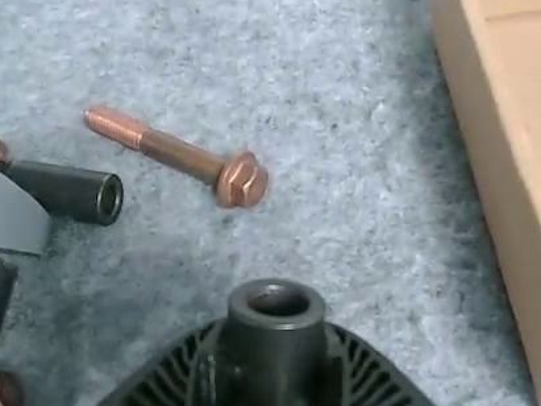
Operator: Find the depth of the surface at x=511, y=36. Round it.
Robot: 9 inches or so.
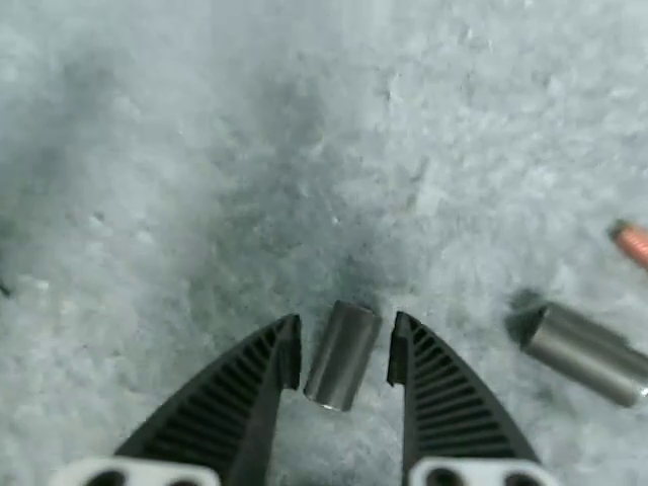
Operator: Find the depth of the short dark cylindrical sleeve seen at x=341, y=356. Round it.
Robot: 6 inches or so.
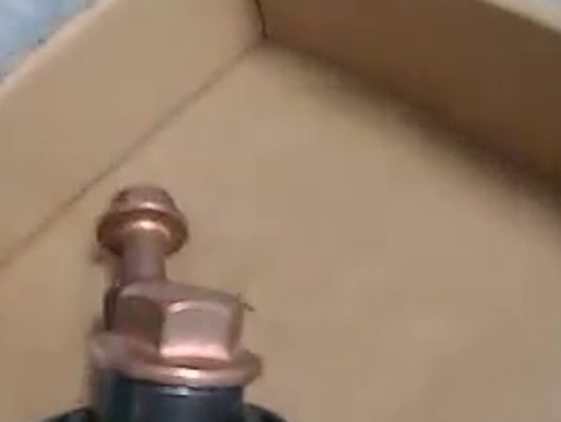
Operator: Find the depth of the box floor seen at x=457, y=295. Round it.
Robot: 7 inches or so.
